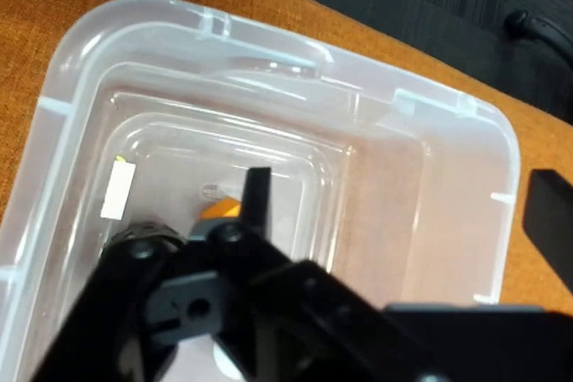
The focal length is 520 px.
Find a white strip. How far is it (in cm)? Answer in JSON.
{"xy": [119, 192], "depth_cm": 34.3}
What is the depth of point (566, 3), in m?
1.44
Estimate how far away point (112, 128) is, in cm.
34.2
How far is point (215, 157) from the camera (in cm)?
37.3
